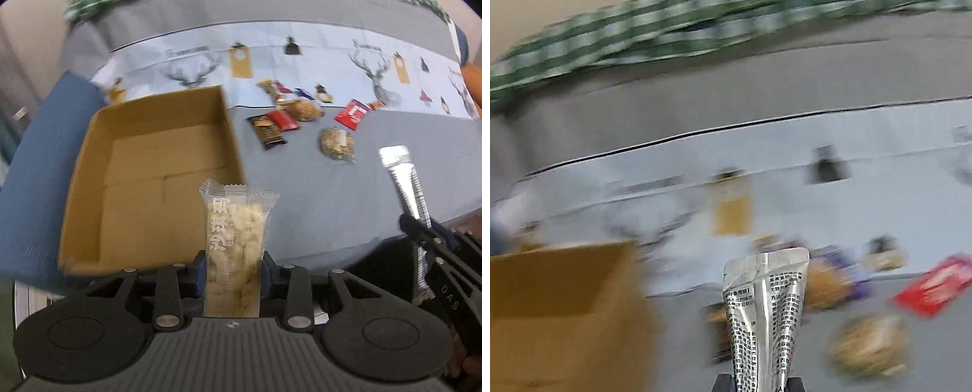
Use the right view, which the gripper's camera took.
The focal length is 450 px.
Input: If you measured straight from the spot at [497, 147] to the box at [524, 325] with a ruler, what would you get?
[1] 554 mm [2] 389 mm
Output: 2
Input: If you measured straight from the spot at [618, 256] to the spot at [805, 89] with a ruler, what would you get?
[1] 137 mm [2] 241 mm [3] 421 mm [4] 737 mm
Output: 3
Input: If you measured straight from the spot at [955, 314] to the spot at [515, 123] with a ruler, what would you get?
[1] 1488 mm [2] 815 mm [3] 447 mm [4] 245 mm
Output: 2
